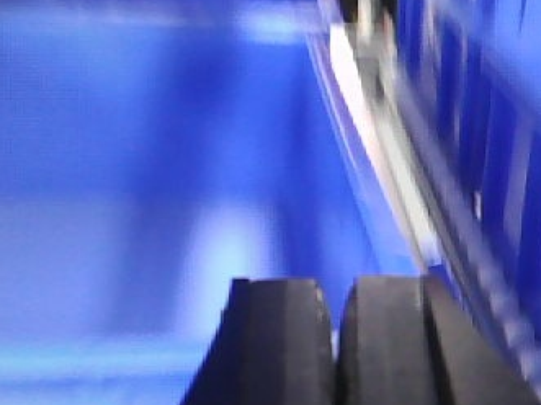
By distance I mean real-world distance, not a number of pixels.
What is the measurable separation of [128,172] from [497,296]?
31.0cm

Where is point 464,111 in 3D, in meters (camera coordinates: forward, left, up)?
(0.688, -0.168, 0.078)

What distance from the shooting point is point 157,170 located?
2.201 ft

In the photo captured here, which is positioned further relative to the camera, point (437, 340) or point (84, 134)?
point (84, 134)

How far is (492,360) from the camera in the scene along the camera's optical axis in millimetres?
96

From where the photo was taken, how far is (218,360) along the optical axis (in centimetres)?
9.9

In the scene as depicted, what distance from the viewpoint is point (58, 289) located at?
58.0cm

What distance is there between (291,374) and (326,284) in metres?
0.419

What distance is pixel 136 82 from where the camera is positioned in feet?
2.123

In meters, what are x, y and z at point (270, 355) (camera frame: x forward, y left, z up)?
(0.098, 0.000, -0.018)

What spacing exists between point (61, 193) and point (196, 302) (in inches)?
6.94

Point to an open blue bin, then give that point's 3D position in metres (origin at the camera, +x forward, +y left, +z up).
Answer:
(51,191), at (0.678, 0.177, 0.010)

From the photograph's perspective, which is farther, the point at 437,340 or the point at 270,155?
the point at 270,155

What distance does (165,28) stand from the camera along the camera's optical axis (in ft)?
2.068

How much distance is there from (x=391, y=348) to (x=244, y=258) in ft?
1.717

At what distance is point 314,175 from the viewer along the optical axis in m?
0.577

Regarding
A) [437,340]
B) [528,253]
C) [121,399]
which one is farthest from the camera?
[528,253]

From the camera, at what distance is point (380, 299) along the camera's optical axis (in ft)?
0.354
